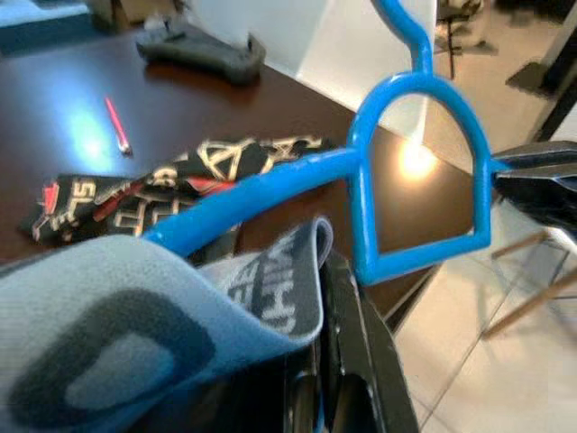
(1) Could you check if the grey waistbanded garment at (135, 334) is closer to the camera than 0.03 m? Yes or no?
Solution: no
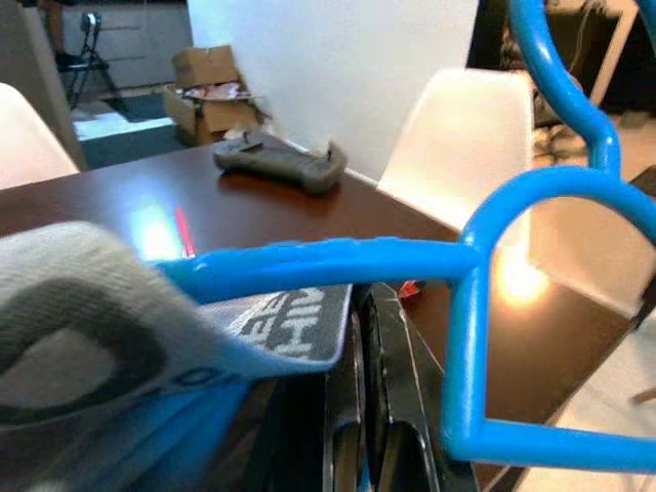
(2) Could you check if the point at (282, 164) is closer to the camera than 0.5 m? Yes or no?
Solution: no
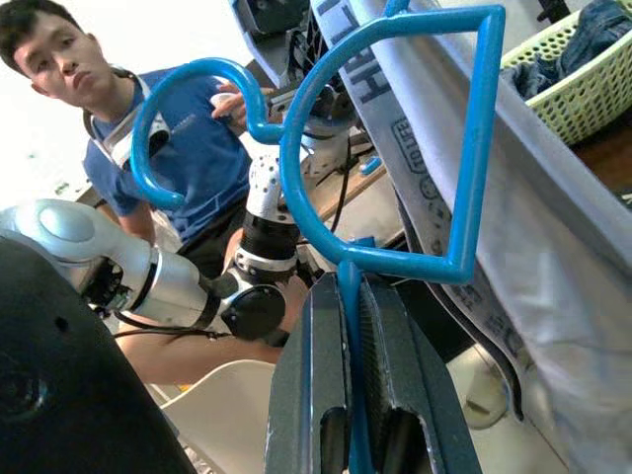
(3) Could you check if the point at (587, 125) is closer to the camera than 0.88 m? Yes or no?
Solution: yes
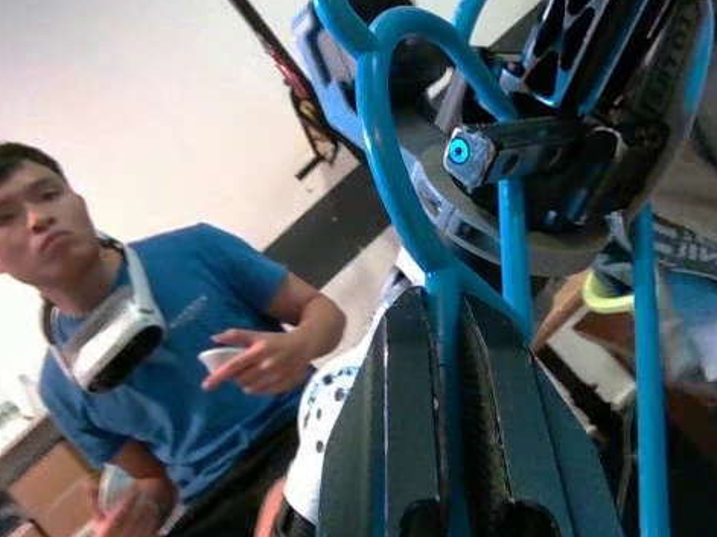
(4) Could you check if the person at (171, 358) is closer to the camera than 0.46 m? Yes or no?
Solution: no
